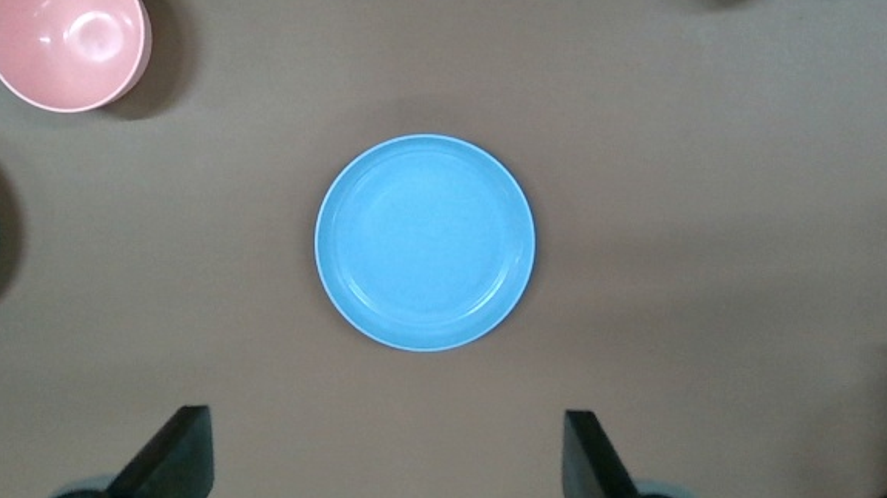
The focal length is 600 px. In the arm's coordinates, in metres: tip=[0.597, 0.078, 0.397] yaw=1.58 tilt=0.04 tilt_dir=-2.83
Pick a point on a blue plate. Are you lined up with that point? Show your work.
Blue plate: pixel (423, 228)
Where the gripper would land: (422, 239)
Error right in the picture ≈ 0.001 m
Error up in the picture ≈ 0.011 m
Picture right, in the arm's axes = (cos(yaw), sin(yaw)) = (cos(1.58), sin(1.58)) = (-0.009, 1.000)
Picture up, in the arm's axes = (-sin(yaw), cos(yaw)) = (-1.000, -0.009)
Move = error right * picture right + error up * picture up = 0.001 * (-0.009, 1.000) + 0.011 * (-1.000, -0.009) = (-0.011, 0.001) m
Target = tip + move = (0.597, 0.078) + (-0.011, 0.001) = (0.586, 0.079) m
Distance to move = sqrt((-0.011)^2 + 0.001^2) = 0.011 m
Lined up (within 0.02 m)? 0.011 < 0.02, so yes
